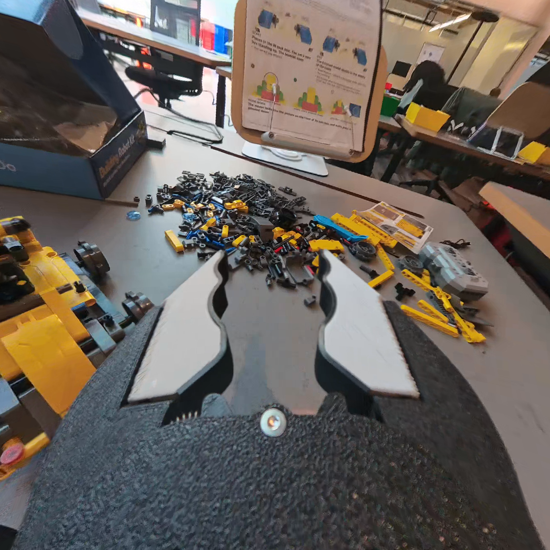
what is distance of the white stand seen at [285, 159] to the camera
[A] 24.1 centimetres
[B] 37.9 centimetres
[C] 59.5 centimetres
[D] 15.4 centimetres
C

I need to know: is the point at [404, 21] nearer the camera than the point at [469, 120] is?
[A] Yes
[B] No
B

When you look at this photo, can you tell me which of the two, the sticker sheet seen at [396, 223] or the vehicle seen at [44, 312], is positioned farther away from the camera that took it?
[A] the vehicle
[B] the sticker sheet
B

From the camera, how far is the grey block seen at [455, 267]?
[A] 33.9 centimetres
[B] 19.7 centimetres
A

Could you estimate how far the point at [538, 127] is from the camera?
[A] 136.9 centimetres
[B] 212.7 centimetres
A

Judging from the image, how far is the vehicle seen at [44, 312] from the white stand seen at [285, 159]?
[A] 41.4 centimetres
[B] 58.1 centimetres
[C] 81.5 centimetres
B

